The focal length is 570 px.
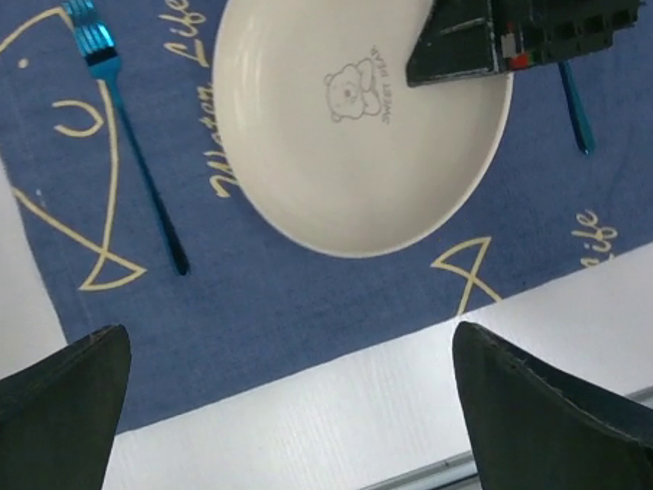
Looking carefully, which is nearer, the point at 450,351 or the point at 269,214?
the point at 269,214

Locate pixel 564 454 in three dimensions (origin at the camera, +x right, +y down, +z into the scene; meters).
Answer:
(0.038, 0.033, 0.091)

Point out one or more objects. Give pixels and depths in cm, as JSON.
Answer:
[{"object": "plate", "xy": [295, 164], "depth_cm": 38.0}, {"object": "dark blue placemat", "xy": [295, 315], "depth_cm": 41.5}, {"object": "small grey bear drawing", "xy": [347, 94], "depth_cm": 36.5}]

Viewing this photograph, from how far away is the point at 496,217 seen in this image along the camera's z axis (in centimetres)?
43.3

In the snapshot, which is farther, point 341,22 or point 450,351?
point 450,351

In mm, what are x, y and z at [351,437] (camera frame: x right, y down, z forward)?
(18, 143, 416)

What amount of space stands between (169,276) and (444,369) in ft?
0.705

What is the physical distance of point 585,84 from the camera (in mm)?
444

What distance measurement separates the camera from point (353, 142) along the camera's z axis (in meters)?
0.367

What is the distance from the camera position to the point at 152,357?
40.2cm

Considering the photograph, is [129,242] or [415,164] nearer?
[415,164]

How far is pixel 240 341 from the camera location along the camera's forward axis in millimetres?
410

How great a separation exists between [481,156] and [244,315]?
201 mm

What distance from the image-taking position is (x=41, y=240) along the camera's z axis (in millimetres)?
399

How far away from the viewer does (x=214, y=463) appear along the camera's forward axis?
1.329ft

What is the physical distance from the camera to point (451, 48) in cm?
29.5
